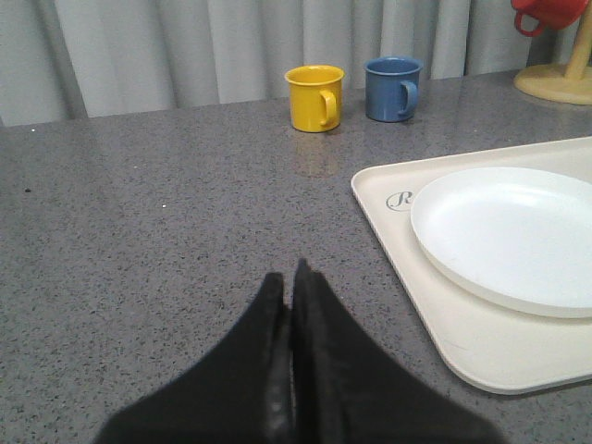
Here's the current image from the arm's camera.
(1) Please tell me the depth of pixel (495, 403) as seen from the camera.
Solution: 0.259 m
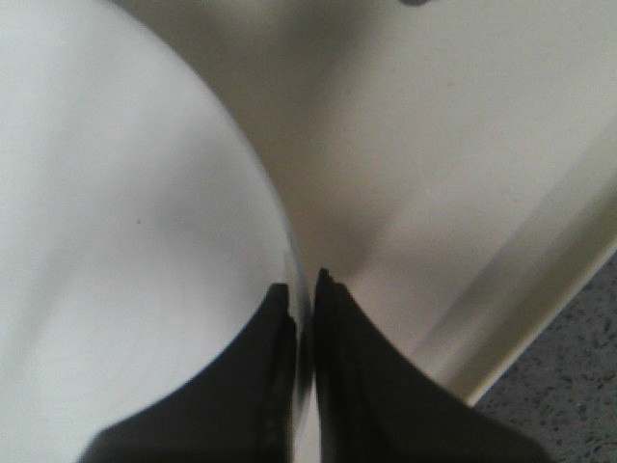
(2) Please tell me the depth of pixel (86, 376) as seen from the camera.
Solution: 0.155 m
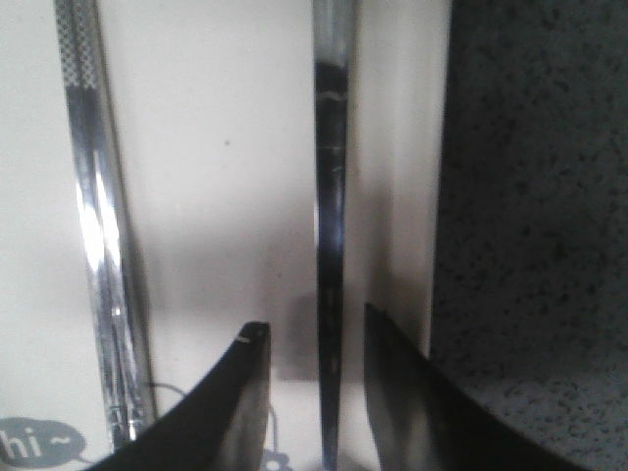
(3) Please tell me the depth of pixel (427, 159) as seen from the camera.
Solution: 0.115 m
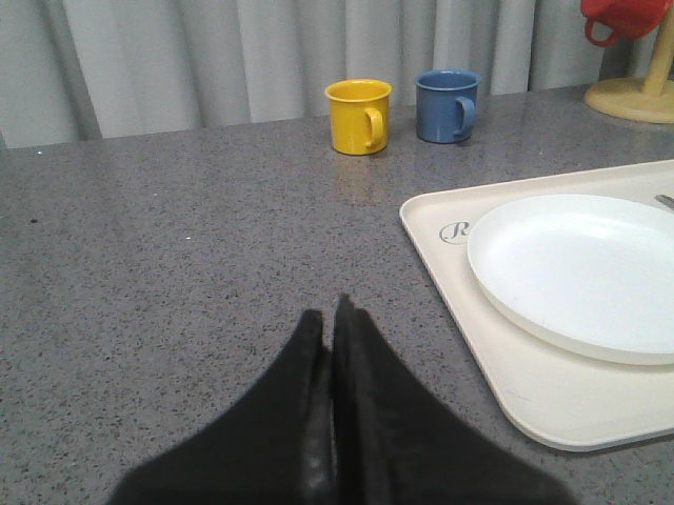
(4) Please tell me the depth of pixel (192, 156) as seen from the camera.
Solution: 0.616 m
